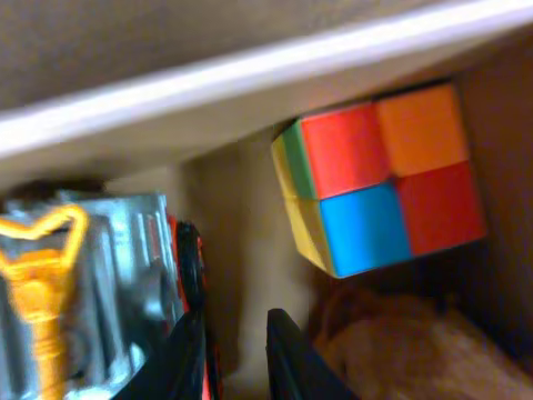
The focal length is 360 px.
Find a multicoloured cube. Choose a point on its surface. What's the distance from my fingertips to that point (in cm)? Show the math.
Where the fingertips would meet: at (234, 328), depth ≈ 9.5 cm
Multicoloured cube: at (372, 159), depth ≈ 10.6 cm
Forward = object depth - fingertip depth = 10.6 - 9.5 = 1.1 cm
Right of the fingertips ≈ 4.1 cm
Down from the fingertips ≈ -4.6 cm
Total distance = √(forward² + right² + down²) = √(1.1² + 4.1² + (-4.6)²) = 6.3 cm
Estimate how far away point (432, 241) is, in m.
0.11
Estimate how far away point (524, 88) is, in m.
0.09
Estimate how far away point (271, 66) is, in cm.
6.0
